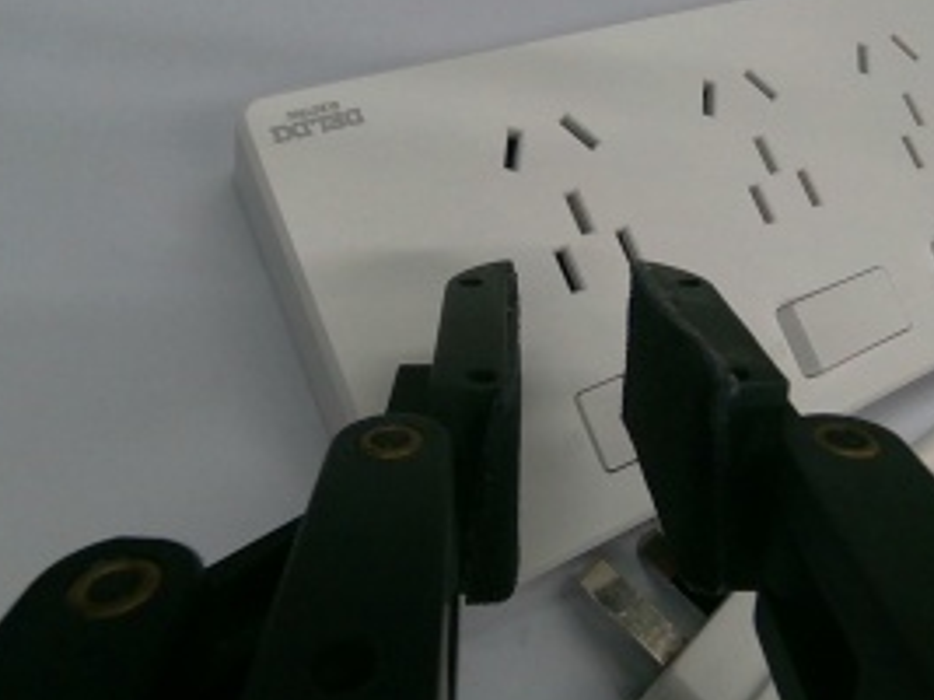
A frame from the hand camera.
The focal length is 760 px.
which way must the white power strip travel sideways to end up centred in the photo?
left
left or right: which way must the switch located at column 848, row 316 shift to be centred horizontally in the frame?
left
Estimate the width of the switch: is it above 30 millimetres?
no
In the image, should the white power strip move up or down to reach the switch?
down
